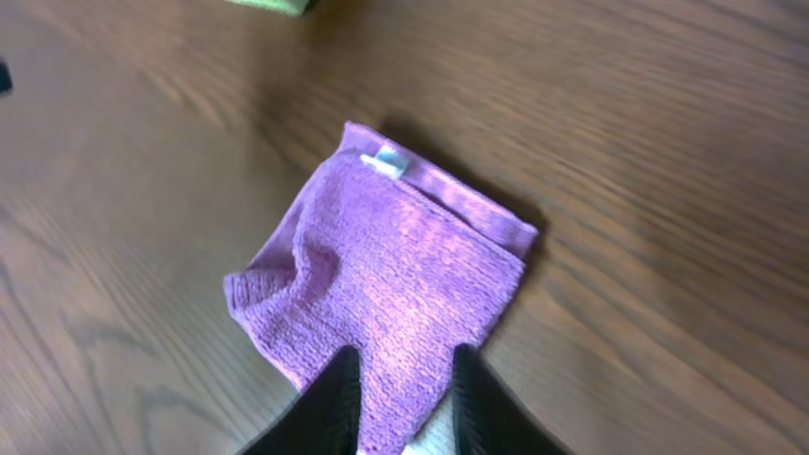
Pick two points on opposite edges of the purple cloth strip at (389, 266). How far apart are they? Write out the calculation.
Real span ~ 15.5 cm
Endpoints: (296, 386), (457, 180)
Apparent span = sqrt((457 - 296)**2 + (386 - 180)**2) = 261 px
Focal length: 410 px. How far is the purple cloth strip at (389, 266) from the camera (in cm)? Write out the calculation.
Depth = focal length * real span / apparent span = 410 * 15.5 / 261 = 24.3 cm
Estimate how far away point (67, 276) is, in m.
0.371
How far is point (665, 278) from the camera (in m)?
0.223
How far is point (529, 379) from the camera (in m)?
0.235
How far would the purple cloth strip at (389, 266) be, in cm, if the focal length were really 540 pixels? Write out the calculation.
Depth = focal length * real span / apparent span = 540 * 15.5 / 261 = 32.1 cm
